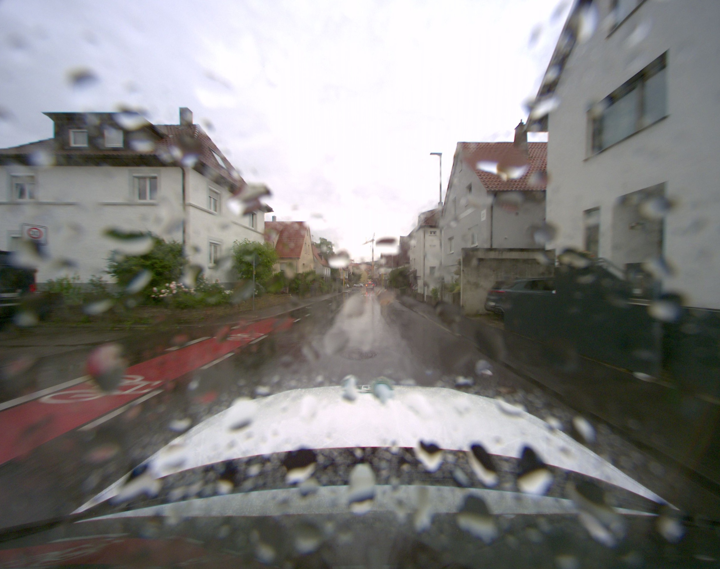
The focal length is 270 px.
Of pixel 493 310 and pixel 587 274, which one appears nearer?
pixel 587 274

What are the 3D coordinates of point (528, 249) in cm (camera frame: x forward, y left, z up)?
(1143, -693, 139)

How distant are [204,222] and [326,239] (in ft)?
160

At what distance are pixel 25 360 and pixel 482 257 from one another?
42.9 feet

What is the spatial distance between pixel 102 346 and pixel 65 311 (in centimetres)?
188

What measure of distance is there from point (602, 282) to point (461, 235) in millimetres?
12915

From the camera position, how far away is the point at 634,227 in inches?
263

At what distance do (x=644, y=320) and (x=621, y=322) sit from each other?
0.33 metres

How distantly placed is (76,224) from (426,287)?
1949 centimetres

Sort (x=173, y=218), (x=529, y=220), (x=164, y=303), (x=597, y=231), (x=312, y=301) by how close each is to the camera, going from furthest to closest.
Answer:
(x=312, y=301) → (x=529, y=220) → (x=173, y=218) → (x=164, y=303) → (x=597, y=231)

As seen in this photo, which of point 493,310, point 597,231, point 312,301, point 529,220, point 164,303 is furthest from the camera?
point 312,301

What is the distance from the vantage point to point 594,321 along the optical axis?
482 cm

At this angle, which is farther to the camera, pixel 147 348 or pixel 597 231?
pixel 147 348

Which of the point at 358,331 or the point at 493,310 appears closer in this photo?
the point at 358,331

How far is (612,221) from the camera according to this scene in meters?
6.71

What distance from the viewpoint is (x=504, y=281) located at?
9.58m

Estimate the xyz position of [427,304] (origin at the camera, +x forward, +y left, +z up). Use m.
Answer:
(17.29, -4.03, -1.38)

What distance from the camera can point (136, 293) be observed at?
10.4 m

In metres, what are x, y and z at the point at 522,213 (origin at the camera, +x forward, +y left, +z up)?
(14.09, -8.23, 3.60)

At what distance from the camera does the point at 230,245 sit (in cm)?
1646

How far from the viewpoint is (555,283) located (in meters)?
6.78

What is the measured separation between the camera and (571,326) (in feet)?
17.4

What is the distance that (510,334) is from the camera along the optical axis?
7.14 m
